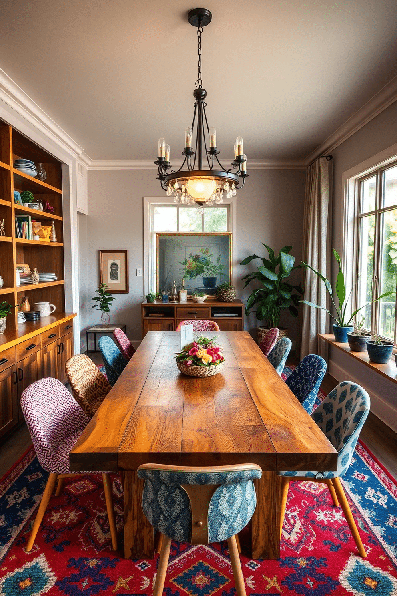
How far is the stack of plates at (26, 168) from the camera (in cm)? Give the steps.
Opposite edges: (14, 162), (37, 172)
Actual size ≈ 24.7 cm
Apparent size = sqrt((37 - 14)^2 + (172 - 162)^2) = 25 px
Focal length ≈ 370 px
Distance from the camera = focal length * actual size / apparent size = 370 * 24.7 / 25 = 365.6 cm
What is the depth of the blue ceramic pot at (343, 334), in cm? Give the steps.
Opposite edges: (332, 329), (353, 329)
Actual size ≈ 20.5 cm
Apparent size = 353 - 332 = 21 px
Distance from the camera = focal length * actual size / apparent size = 370 * 20.5 / 21 = 361.2 cm
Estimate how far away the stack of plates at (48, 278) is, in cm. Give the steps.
Opposite edges: (39, 278), (57, 276)
Actual size ≈ 21.2 cm
Apparent size = sqrt((57 - 39)^2 + (278 - 276)^2) = 18 px
Distance from the camera = focal length * actual size / apparent size = 370 * 21.2 / 18 = 435.8 cm
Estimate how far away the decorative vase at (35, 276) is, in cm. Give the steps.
Opposite edges: (34, 267), (34, 284)
Actual size ≈ 17.8 cm
Apparent size = 284 - 267 = 17 px
Distance from the camera = focal length * actual size / apparent size = 370 * 17.8 / 17 = 387.4 cm
